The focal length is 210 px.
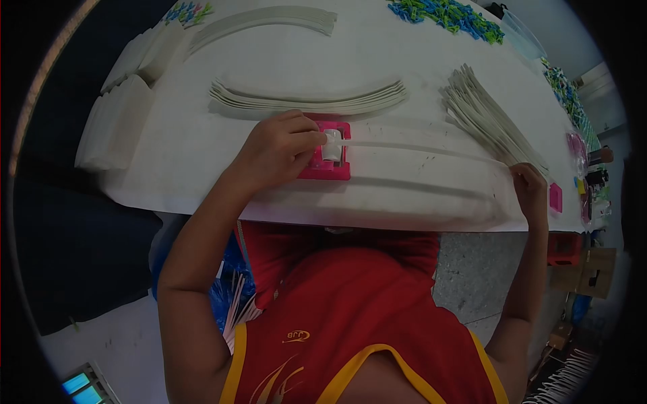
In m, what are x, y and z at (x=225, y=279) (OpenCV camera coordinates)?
(-0.454, 0.354, 0.846)

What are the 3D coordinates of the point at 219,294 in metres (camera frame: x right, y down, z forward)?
(-0.480, 0.417, 0.807)

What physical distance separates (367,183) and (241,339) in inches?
12.33

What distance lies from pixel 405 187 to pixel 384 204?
2.11 inches

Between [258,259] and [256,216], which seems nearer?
[256,216]

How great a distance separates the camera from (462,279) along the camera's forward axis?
1.028 meters

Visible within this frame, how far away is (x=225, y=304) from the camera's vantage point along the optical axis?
2.697ft

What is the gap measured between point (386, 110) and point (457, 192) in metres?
0.223

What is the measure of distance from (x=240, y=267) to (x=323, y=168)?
1.617ft

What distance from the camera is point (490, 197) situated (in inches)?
14.19

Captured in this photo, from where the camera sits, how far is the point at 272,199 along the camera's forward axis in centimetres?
35.2

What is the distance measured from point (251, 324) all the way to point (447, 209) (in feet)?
1.313

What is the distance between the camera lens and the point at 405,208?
35.8 centimetres

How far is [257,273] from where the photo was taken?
1.532ft

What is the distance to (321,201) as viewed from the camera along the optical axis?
1.167ft

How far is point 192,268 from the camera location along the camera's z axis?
0.242 m

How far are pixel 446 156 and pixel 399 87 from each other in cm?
17.4

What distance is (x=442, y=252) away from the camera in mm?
1053

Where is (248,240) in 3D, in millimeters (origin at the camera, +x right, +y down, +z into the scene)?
(-180, 87, 475)
